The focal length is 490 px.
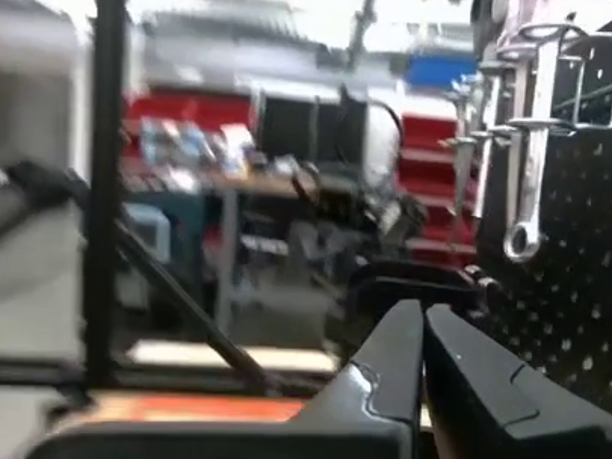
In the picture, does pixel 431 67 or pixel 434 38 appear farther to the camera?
pixel 434 38

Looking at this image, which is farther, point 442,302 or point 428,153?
point 428,153

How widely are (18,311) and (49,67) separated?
2.88 meters

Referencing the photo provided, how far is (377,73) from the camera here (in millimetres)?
4406

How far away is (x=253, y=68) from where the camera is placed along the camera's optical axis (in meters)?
4.63

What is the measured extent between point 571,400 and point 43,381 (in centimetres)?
79.4

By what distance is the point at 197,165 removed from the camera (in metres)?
2.57

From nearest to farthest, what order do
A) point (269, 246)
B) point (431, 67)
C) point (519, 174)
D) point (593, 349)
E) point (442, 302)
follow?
point (593, 349)
point (519, 174)
point (442, 302)
point (269, 246)
point (431, 67)

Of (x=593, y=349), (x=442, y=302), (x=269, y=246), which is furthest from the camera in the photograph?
(x=269, y=246)

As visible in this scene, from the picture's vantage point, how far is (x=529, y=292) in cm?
28.1

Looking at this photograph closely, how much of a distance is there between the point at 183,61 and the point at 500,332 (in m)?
4.88

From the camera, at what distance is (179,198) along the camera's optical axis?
249.9 centimetres

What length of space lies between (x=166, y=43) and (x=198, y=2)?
18.80 inches

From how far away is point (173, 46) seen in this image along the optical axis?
15.602 ft

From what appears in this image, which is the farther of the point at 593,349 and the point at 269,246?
the point at 269,246

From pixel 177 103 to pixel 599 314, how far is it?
436.0 centimetres

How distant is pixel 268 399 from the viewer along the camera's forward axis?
27.85 inches

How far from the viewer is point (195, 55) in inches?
185.89

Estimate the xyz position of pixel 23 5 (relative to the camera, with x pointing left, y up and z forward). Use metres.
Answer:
(2.602, 2.095, 4.959)

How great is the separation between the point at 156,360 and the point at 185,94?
3.79 meters

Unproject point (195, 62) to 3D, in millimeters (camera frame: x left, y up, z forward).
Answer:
(1000, 1551, 4722)

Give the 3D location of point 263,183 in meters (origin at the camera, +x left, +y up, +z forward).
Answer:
(0.196, 0.226, 2.454)

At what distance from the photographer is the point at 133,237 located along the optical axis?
2.286 ft
